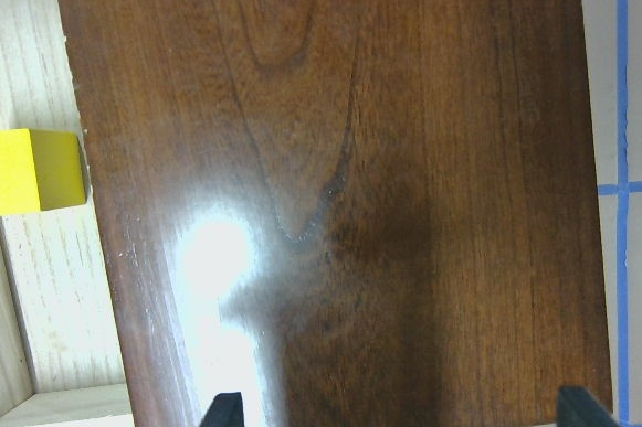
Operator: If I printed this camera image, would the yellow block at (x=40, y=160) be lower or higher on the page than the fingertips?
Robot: higher
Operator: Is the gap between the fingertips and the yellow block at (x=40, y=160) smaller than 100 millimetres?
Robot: nope
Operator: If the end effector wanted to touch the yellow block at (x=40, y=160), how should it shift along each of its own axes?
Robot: left: 202 millimetres / up: 74 millimetres / forward: 153 millimetres
